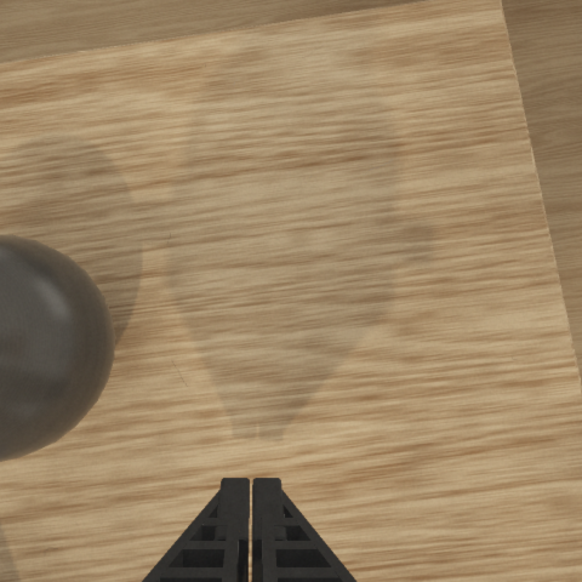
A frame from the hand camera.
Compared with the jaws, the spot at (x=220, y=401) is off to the left.
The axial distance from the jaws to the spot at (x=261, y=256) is 48 millimeters.
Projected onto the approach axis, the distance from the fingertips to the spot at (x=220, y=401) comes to 34 millimeters.
